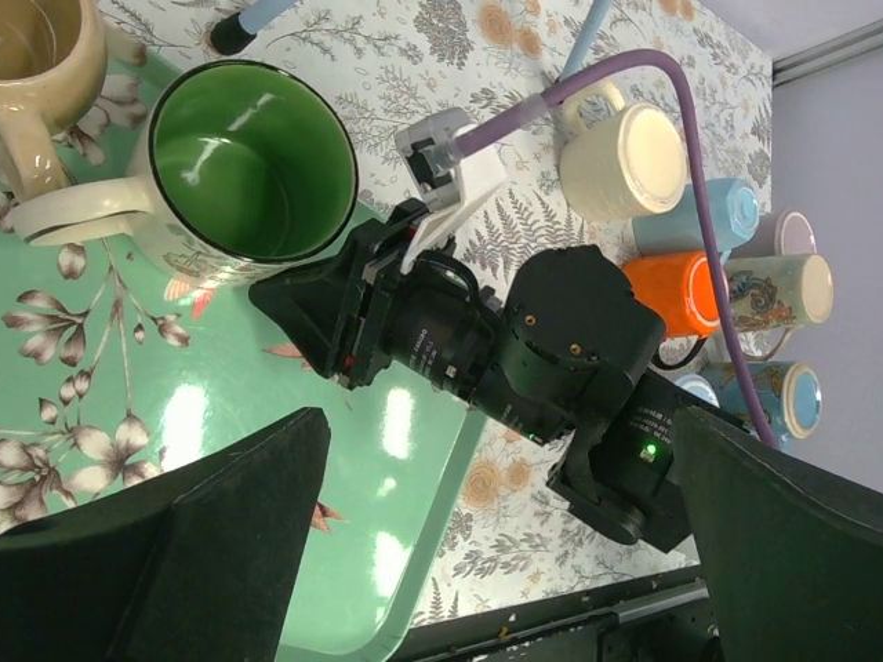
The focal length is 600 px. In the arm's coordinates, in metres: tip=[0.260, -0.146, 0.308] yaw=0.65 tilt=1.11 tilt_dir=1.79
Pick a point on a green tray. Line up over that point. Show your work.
Green tray: pixel (105, 371)
Going straight down, the gripper lands at: (212, 393)
Gap right in the image ≈ -0.058 m
Gap up in the image ≈ 0.014 m
Image right, in the arm's axes = (cos(yaw), sin(yaw)) = (cos(0.65), sin(0.65)) = (0.796, 0.605)
Image up, in the arm's axes = (-sin(yaw), cos(yaw)) = (-0.605, 0.796)
Move = gap right × image right + gap up × image up = -0.058 × (0.796, 0.605) + 0.014 × (-0.605, 0.796) = (-0.055, -0.024) m
Target = tip + move = (0.260, -0.146) + (-0.055, -0.024) = (0.205, -0.170) m
Length of the move = √((-0.055)² + (-0.024)²) = 0.060 m
Lined up before the move (within 0.02 m)? 0.060 ≥ 0.02, so no
